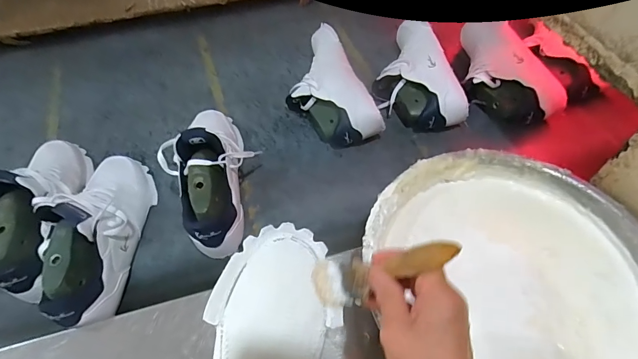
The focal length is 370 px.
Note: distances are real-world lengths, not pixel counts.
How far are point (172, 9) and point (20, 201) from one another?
1.995 ft

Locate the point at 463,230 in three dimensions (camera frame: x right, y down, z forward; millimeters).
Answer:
(187, 66, 481)

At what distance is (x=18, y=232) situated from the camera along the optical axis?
0.490 m

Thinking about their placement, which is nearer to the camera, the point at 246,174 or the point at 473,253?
the point at 473,253

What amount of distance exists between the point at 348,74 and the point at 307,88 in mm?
79

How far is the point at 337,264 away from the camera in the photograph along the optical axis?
1.115 feet

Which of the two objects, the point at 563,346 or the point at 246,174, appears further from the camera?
the point at 246,174

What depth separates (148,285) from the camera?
0.544m

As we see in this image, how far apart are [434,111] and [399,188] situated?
0.250 meters

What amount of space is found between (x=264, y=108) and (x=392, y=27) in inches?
15.28

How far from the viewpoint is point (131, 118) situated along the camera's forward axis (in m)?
0.729

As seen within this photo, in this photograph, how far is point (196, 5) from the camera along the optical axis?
0.923m

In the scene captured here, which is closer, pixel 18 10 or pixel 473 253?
pixel 473 253

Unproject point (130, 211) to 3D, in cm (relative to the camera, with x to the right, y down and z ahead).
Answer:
(-28.8, 4.8, 56.7)

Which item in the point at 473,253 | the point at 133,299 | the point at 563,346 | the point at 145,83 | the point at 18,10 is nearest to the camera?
the point at 563,346

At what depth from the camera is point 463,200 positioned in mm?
500

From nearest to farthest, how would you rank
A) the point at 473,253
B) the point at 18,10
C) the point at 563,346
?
1. the point at 563,346
2. the point at 473,253
3. the point at 18,10

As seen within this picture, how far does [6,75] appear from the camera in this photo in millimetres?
796

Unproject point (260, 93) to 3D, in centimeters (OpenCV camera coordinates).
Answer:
(-12.0, -17.7, 76.6)

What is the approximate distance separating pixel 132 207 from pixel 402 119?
491 millimetres

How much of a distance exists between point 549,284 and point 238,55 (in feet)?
2.411

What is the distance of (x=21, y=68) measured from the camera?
810 mm

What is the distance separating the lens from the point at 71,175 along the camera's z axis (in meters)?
0.609
